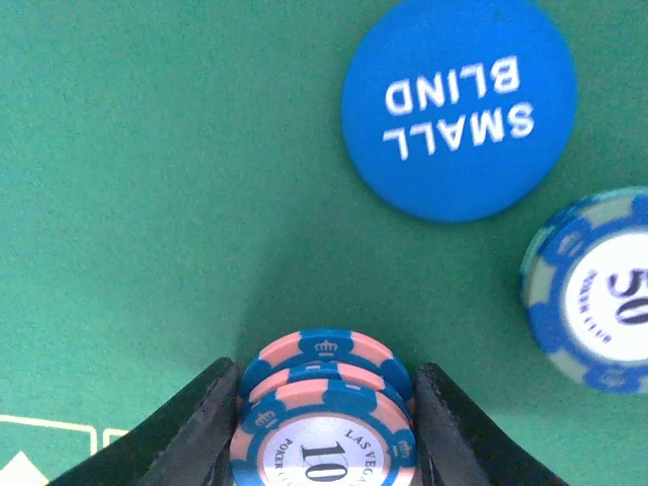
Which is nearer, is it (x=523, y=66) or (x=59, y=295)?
(x=523, y=66)

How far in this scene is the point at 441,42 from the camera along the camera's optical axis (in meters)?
0.081

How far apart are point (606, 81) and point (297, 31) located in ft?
0.220

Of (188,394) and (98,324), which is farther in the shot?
(98,324)

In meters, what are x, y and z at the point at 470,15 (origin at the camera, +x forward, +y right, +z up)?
(0.080, 0.030, 0.046)

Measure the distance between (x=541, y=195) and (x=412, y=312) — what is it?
0.039 metres

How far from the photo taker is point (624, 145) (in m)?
0.084

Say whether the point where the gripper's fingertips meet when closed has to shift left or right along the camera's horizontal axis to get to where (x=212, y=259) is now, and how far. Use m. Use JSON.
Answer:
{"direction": "left", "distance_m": 0.028}

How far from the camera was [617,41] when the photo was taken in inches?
3.21

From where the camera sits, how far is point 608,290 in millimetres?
76

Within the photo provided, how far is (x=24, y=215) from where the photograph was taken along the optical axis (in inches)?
3.88

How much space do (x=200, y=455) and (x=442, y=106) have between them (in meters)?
0.081

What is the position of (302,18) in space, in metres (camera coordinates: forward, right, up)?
(0.086, -0.005, 0.049)

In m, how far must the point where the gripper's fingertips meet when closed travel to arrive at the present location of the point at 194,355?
0.035

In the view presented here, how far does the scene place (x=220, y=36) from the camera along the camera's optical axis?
0.290 ft

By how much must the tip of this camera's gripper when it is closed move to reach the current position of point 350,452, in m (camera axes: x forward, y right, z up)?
(-0.014, 0.004, -0.009)

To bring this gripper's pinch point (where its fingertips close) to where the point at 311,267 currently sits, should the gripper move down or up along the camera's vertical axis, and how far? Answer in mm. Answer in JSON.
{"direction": "up", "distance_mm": 28}

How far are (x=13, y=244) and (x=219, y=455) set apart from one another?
7.5 centimetres

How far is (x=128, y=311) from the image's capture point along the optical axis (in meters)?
0.100

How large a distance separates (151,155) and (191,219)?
0.018 meters

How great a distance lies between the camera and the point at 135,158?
0.094m

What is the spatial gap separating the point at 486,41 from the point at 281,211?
0.056 metres

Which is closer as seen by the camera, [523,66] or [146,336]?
[523,66]

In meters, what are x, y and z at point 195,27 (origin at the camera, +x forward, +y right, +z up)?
(0.088, -0.029, 0.048)

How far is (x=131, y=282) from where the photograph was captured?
99 mm
